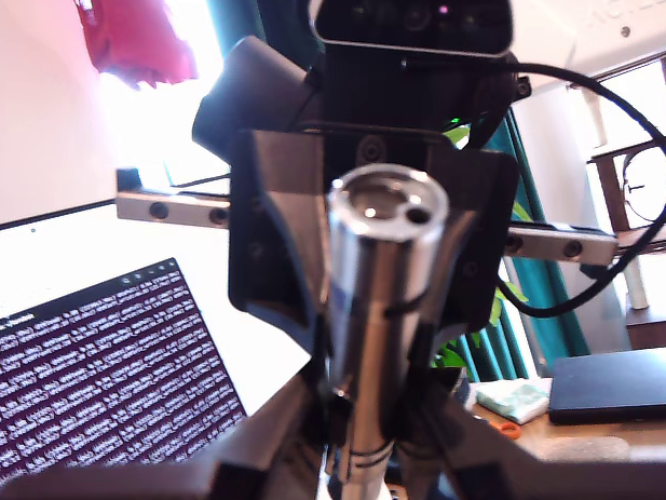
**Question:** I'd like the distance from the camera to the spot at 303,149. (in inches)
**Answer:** 6.0in

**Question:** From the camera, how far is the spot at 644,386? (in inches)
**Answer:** 23.5in

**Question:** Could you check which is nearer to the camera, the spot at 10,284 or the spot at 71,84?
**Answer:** the spot at 10,284

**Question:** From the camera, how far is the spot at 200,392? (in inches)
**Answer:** 18.0in

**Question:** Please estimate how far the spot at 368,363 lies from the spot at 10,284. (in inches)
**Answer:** 15.8in

